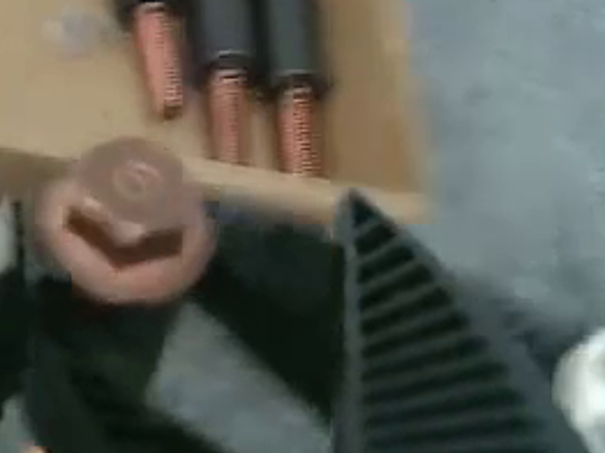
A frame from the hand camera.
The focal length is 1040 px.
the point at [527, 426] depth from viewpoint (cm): 9.4
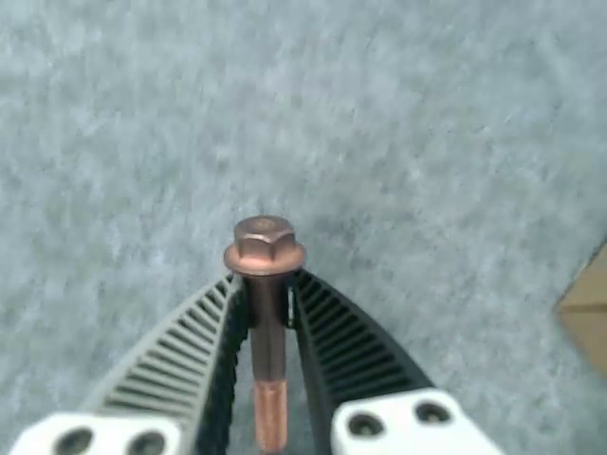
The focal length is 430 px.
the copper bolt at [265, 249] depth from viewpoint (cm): 11.3
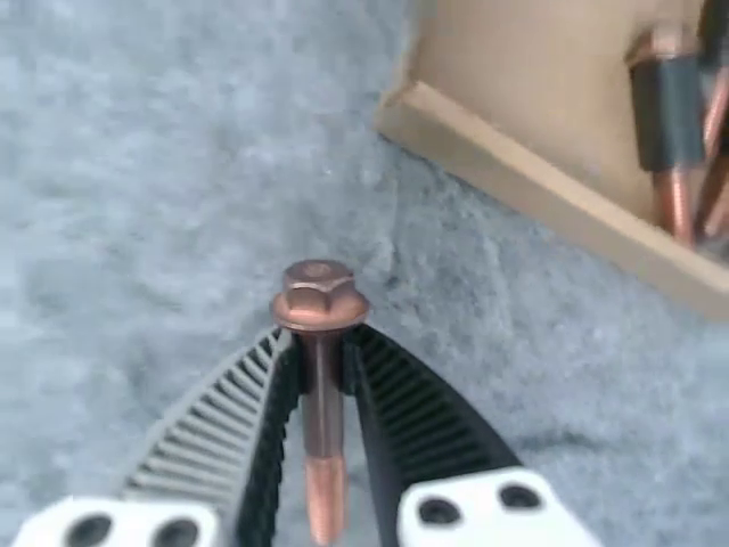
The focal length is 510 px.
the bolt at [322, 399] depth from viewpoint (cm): 12.3
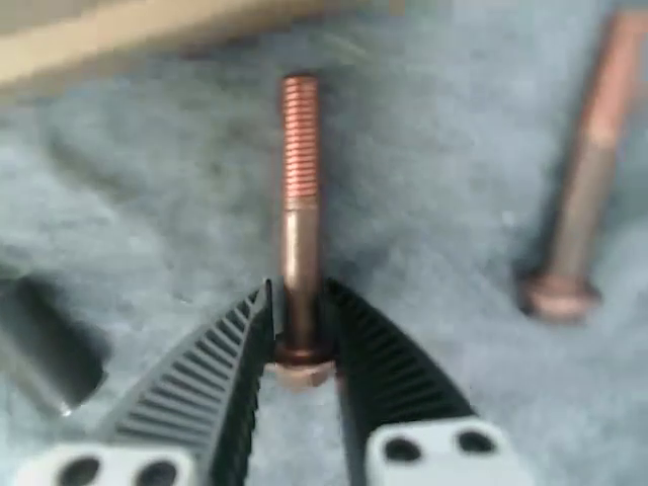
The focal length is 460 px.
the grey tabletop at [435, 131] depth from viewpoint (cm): 11.7
